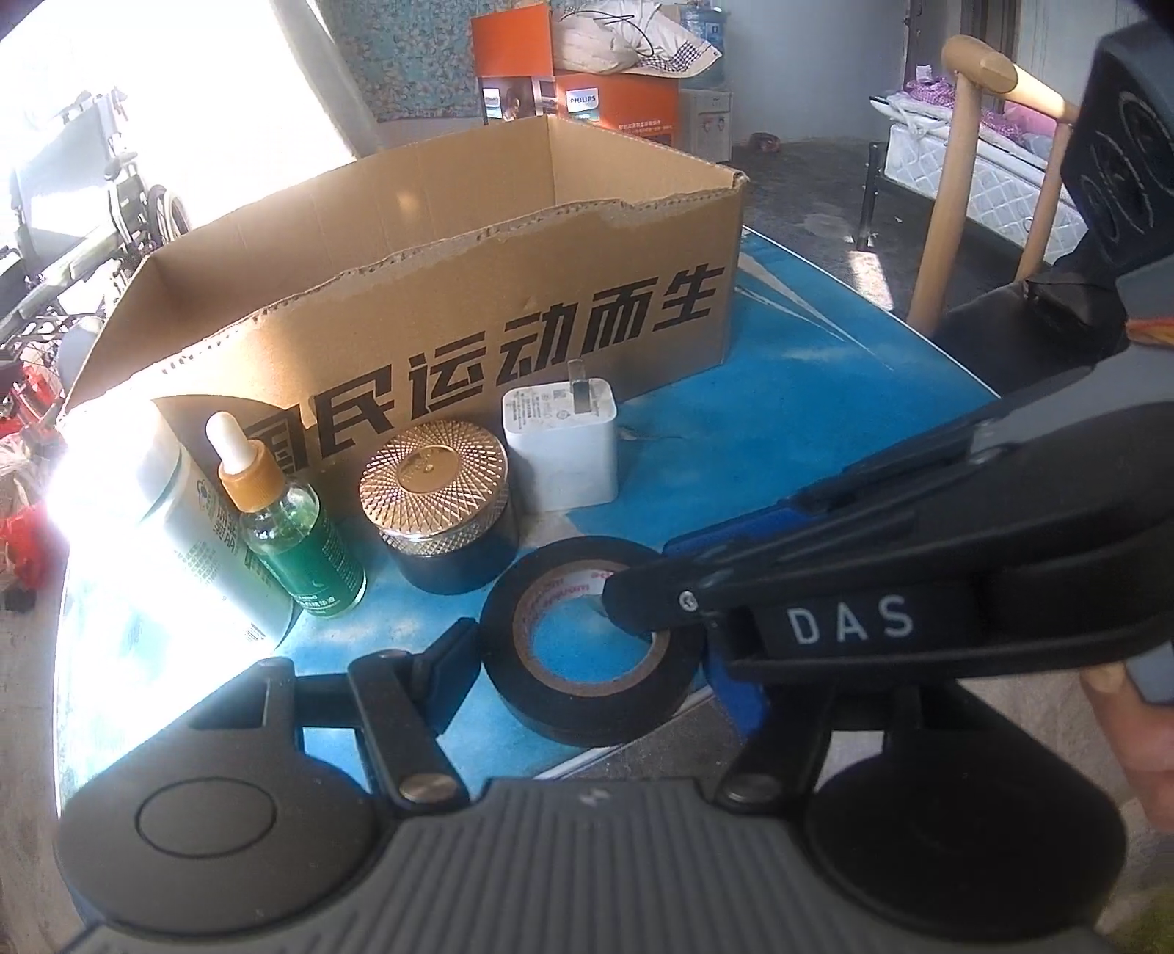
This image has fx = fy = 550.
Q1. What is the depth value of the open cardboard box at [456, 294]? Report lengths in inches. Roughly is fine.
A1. 8

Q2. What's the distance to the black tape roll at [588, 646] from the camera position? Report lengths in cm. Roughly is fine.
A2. 20

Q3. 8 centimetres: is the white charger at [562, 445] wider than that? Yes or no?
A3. No

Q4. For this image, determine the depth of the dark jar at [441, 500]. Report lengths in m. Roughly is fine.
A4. 0.19

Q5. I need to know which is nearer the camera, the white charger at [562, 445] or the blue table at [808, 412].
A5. white charger

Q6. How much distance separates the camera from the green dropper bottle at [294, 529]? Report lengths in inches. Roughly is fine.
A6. 7

